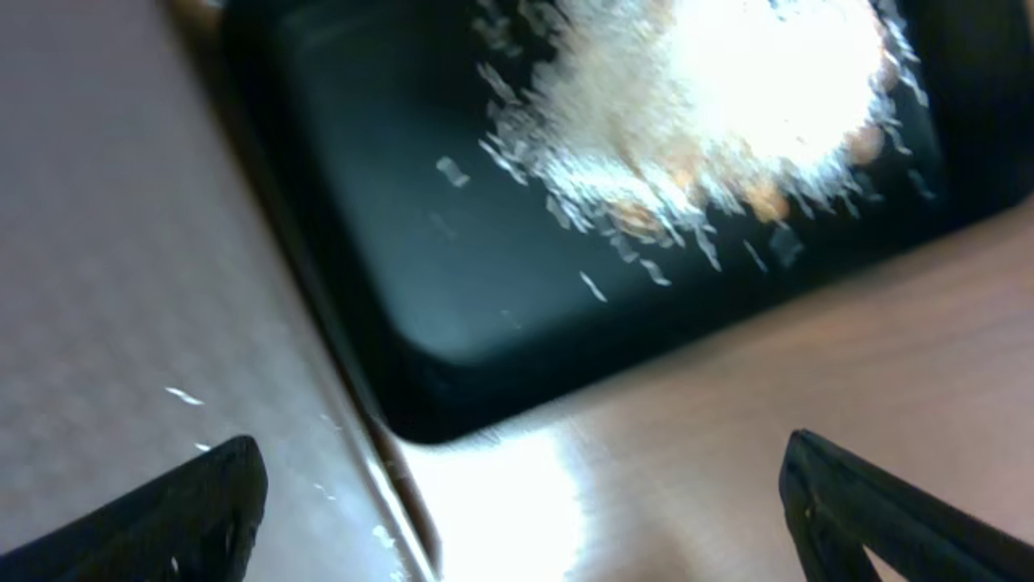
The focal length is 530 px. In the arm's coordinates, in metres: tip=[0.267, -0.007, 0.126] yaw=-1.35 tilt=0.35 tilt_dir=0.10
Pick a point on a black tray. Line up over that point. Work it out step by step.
Black tray: pixel (472, 330)
Going straight down, the gripper lands at: (500, 343)
Gap right in the picture ≈ -0.012 m
Gap up in the picture ≈ 0.005 m
Picture right, in the arm's axes = (cos(yaw), sin(yaw)) = (cos(-1.35), sin(-1.35)) = (0.219, -0.976)
Picture up, in the arm's axes = (-sin(yaw), cos(yaw)) = (0.976, 0.219)
Move = gap right * picture right + gap up * picture up = -0.012 * (0.219, -0.976) + 0.005 * (0.976, 0.219) = (0.002, 0.013) m
New position = tip + move = (0.267, -0.007) + (0.002, 0.013) = (0.269, 0.006) m
Distance to move = sqrt(0.002^2 + 0.013^2) = 0.013 m
Lined up to begin with (within 0.02 m)? 0.013 < 0.02, so yes
